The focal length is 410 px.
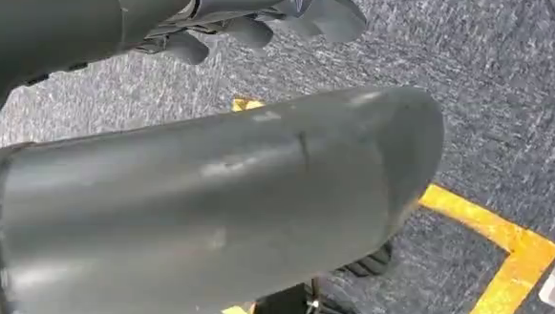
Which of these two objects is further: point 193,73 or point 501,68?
point 193,73

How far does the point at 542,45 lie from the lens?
1.728 ft

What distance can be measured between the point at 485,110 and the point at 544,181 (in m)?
0.12

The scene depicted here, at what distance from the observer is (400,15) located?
1.936 feet

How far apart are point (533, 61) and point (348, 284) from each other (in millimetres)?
443

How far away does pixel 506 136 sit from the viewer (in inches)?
22.29

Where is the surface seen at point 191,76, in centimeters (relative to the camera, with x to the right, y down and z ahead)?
(-16.9, -15.7, 78.3)

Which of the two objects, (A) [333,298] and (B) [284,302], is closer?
(B) [284,302]

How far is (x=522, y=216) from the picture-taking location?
581 mm

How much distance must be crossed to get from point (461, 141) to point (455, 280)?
21.4 centimetres

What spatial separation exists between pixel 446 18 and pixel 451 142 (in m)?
0.17

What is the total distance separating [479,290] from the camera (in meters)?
0.63

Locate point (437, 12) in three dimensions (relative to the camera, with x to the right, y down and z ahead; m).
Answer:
(0.220, -0.200, 0.569)

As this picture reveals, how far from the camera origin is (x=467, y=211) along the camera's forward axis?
611 mm

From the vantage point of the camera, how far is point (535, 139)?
1.813 ft

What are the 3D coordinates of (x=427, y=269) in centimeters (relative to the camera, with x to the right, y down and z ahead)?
(23.0, 17.4, 65.8)

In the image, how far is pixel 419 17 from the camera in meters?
0.58

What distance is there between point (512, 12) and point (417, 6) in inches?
4.58

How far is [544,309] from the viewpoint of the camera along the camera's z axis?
23.59 inches

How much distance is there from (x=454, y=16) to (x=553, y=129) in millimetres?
193

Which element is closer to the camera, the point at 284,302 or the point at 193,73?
the point at 284,302
